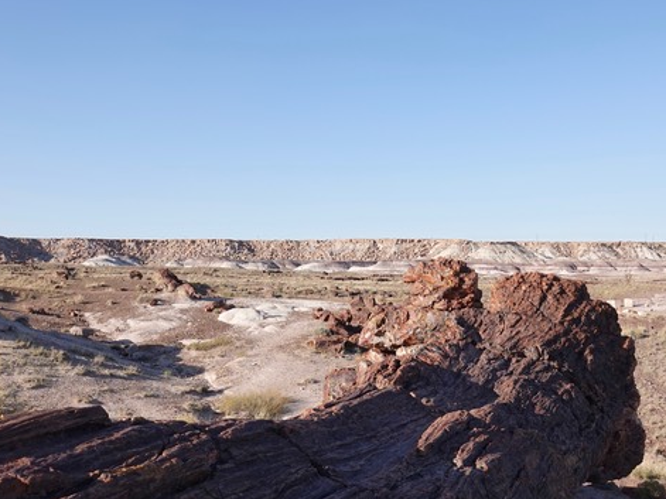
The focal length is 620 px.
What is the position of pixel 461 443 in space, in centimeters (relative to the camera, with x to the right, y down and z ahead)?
(142, 216, 696)

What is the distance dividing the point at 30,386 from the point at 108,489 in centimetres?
1458

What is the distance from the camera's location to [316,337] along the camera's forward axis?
1067 inches

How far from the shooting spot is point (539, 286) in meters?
10.9

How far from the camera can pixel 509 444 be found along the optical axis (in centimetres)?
721

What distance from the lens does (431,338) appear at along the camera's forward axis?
33.6ft

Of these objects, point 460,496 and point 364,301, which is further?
point 364,301

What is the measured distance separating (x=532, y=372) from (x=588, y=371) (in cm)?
131

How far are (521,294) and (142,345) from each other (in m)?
21.5

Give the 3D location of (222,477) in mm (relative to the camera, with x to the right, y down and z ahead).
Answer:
(-915, 1893, 5007)

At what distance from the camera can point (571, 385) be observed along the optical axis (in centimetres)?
931

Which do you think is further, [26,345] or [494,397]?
[26,345]

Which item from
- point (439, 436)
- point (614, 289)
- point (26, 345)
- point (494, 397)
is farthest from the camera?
point (614, 289)

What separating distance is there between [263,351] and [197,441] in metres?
21.4

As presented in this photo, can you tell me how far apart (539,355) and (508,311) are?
3.56 ft

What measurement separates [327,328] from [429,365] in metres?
19.6

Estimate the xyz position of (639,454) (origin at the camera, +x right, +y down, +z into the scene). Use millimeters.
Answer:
(5246, 3544, 11051)

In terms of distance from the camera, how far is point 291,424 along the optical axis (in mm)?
6342

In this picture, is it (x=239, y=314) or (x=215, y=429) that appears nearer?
(x=215, y=429)

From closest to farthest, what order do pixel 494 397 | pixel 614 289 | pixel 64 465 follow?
1. pixel 64 465
2. pixel 494 397
3. pixel 614 289

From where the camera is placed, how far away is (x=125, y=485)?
4.35 meters

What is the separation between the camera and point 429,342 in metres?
10.0

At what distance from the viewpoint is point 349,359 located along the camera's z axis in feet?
81.4
